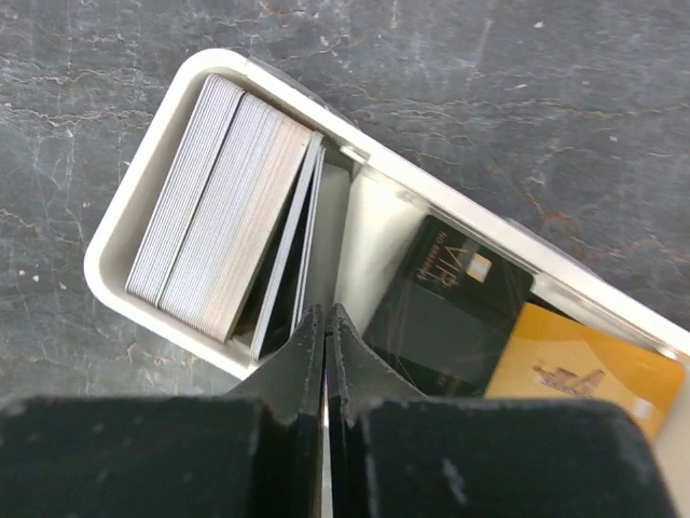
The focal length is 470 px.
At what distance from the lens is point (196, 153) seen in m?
0.163

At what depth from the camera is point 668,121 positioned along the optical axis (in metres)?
0.220

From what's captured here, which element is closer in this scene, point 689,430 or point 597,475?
point 597,475

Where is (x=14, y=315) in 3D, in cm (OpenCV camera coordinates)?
(-16.4, 2.8, 22.5)

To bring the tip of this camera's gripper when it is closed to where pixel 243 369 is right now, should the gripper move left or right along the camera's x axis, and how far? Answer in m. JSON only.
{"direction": "left", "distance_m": 0.031}

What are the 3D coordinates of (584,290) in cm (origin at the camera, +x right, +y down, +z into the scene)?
(8.4, 1.1, 16.5)

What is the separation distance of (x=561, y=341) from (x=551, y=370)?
14 millimetres

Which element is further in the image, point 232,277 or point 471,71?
point 471,71

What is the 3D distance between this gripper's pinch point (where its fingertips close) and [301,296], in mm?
25

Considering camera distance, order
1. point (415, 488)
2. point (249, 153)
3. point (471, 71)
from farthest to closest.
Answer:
point (471, 71) → point (249, 153) → point (415, 488)

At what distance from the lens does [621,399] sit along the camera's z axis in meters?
0.223

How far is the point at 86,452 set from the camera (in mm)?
31

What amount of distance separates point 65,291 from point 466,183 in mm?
202

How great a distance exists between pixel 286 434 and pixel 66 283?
8.78 inches

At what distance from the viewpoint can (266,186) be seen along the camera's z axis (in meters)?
0.165

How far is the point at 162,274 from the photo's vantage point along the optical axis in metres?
0.169

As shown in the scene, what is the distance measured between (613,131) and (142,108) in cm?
22.0

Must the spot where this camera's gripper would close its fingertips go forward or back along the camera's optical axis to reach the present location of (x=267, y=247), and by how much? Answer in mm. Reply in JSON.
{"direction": "forward", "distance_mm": 25}

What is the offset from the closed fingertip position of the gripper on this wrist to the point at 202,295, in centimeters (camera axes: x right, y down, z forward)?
(-4.6, -0.4, 2.1)

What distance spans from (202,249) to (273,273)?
0.090 feet

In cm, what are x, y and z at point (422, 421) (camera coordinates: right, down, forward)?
(0.6, 1.2, 3.4)

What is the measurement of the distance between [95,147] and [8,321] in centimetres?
9.8

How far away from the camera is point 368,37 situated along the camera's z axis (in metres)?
0.211

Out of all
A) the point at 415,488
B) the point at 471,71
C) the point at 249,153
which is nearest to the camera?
the point at 415,488

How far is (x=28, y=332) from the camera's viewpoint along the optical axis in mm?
226

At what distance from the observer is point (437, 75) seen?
21.4 centimetres

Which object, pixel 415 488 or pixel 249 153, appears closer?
pixel 415 488
